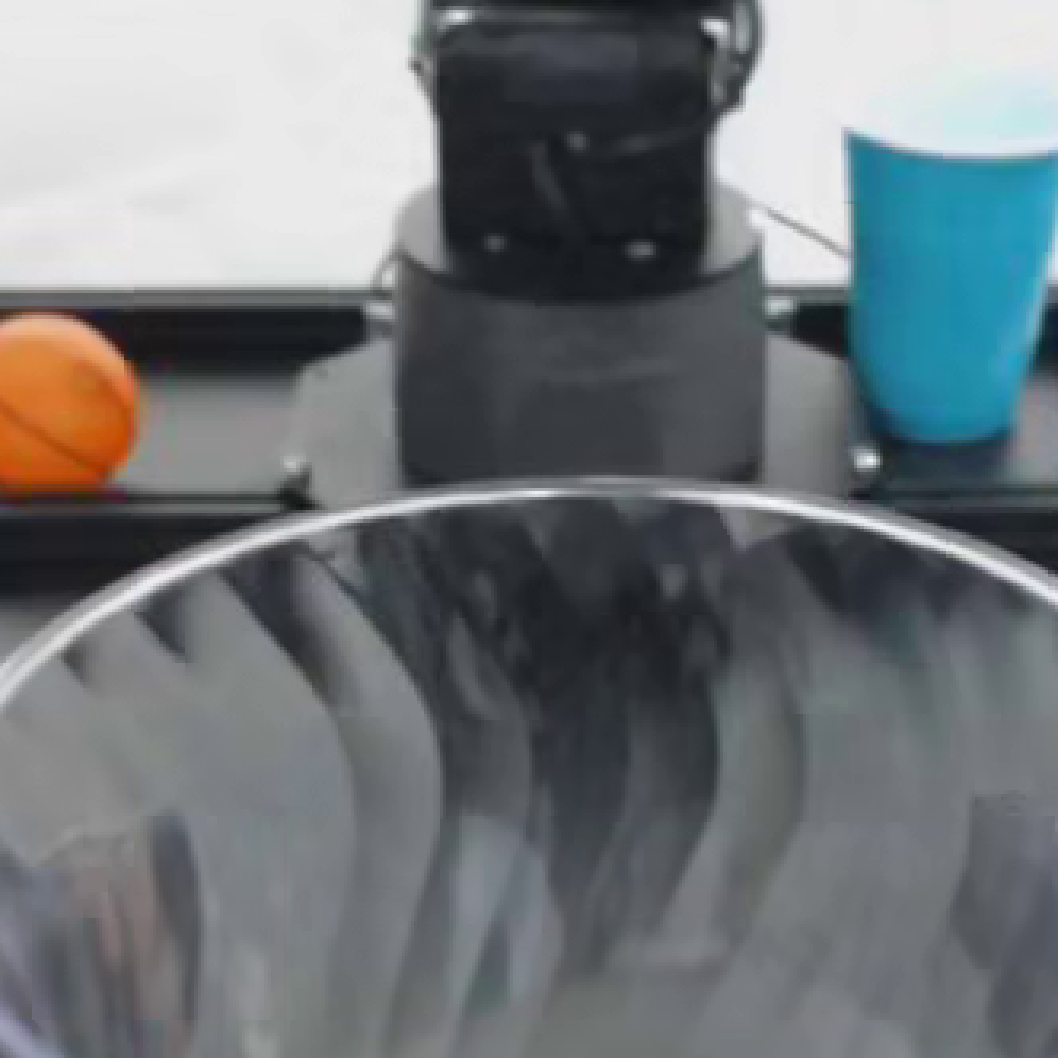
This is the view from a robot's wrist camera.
Operator: Give your best guess for how wide the blue cup is. I need it in centimeters. Round it. Number only.
Robot: 7
Operator: how long the blue cup is? I need it in centimeters. Round it. Number only.
Robot: 13
